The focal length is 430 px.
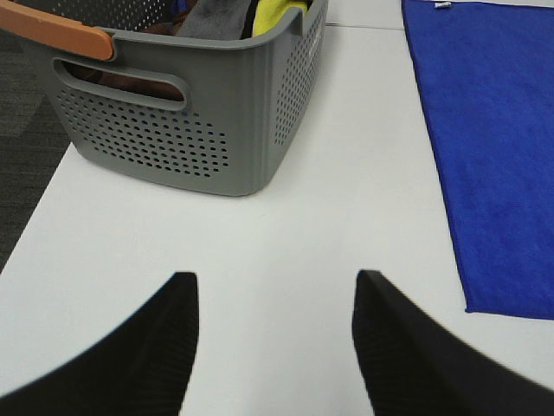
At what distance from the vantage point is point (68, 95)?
39.7cm

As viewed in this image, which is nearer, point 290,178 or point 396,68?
point 290,178

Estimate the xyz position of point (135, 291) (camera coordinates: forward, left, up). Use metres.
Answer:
(0.392, 0.128, -0.093)

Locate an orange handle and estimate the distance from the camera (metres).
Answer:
[57,33], 0.330 metres

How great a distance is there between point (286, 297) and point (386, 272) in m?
0.099

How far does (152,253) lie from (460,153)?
1.177 feet

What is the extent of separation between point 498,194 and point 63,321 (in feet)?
1.463

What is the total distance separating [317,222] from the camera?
441 mm

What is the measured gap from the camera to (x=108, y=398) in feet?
0.205

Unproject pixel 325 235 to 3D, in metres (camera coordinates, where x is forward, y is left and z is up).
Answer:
(0.431, -0.050, -0.047)

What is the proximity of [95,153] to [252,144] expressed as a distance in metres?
0.188

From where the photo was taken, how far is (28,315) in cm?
37.8

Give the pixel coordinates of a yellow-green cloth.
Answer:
[278, 13]

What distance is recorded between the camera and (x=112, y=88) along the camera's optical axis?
36.9cm

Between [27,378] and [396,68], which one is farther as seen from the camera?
[396,68]

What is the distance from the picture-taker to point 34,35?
339 mm

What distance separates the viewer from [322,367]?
34.9cm

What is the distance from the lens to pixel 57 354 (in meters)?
0.356
